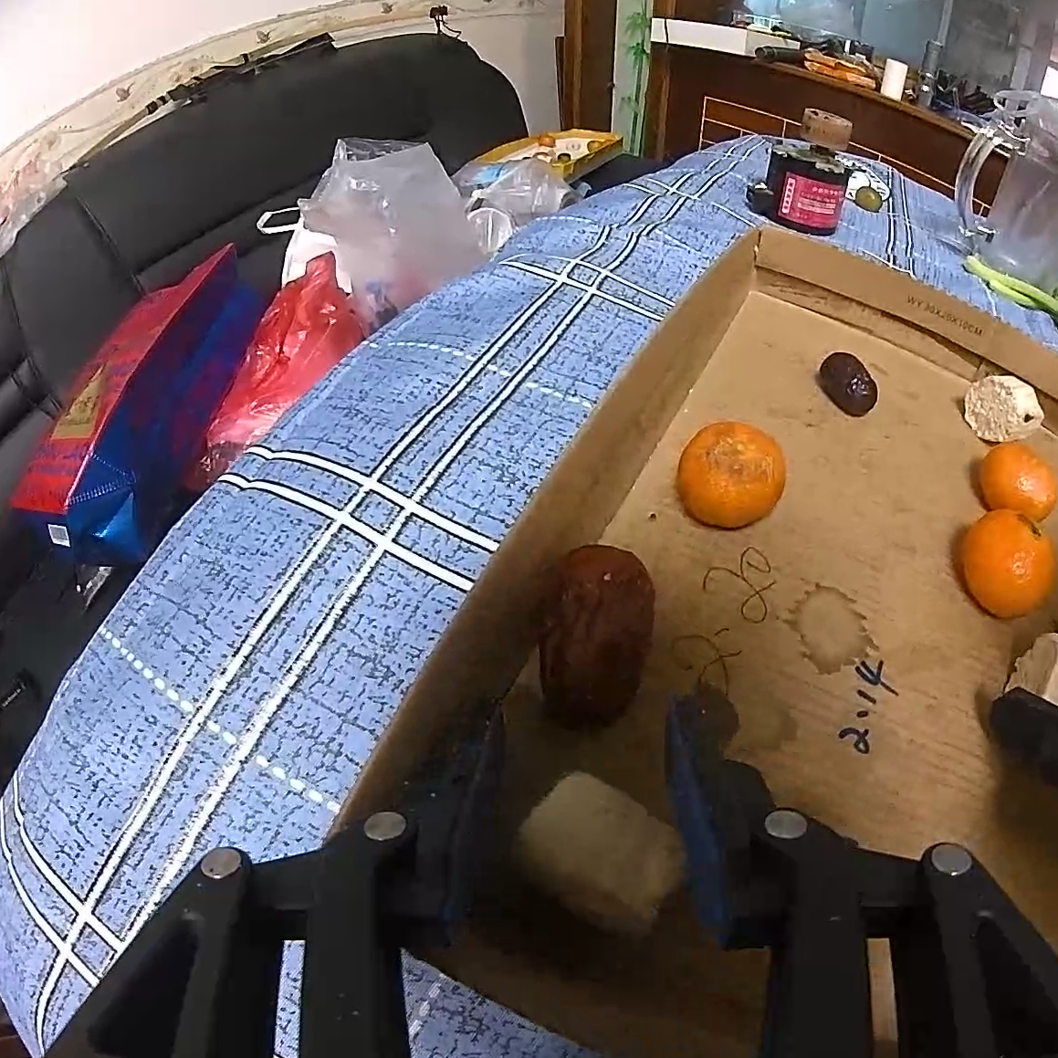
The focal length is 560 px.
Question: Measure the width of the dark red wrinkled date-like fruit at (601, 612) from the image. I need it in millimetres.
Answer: 25 mm

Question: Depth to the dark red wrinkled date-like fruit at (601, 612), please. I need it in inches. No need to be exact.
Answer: 5 in

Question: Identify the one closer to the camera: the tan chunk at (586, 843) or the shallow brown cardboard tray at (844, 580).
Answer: The tan chunk

